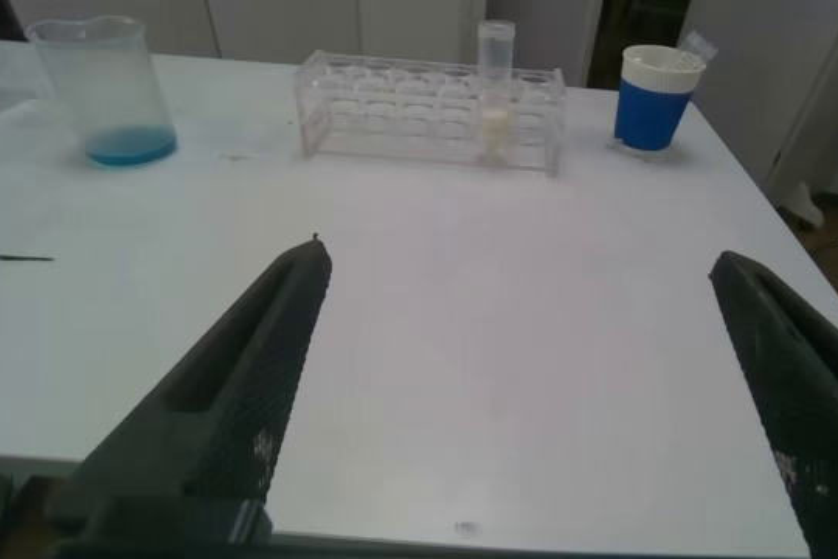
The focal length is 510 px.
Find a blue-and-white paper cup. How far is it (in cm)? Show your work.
Pixel: (660, 72)
Edges: (653, 150), (666, 47)
Size in the image = √((666 - 653)² + (150 - 47)²) = 104 px
Real size ≈ 10.1 cm
Depth = focal length · real size / size in the image = 510 · 10.1 / 104 = 49.5 cm
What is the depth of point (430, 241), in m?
0.384
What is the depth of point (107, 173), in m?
0.427
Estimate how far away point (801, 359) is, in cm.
8.3
